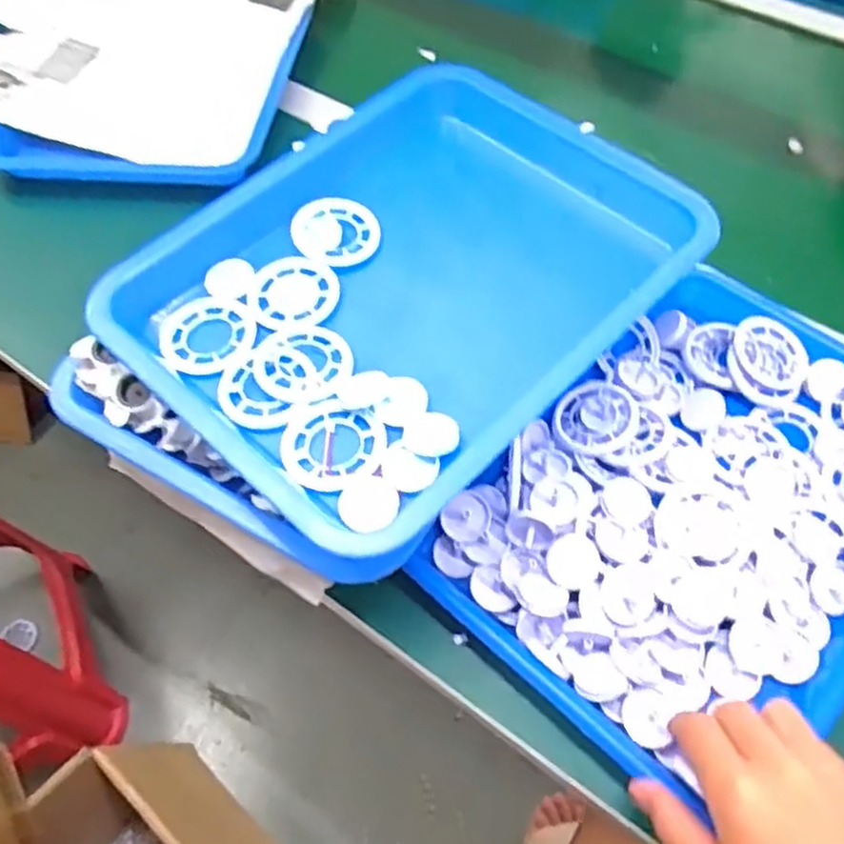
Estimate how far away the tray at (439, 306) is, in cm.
48.5
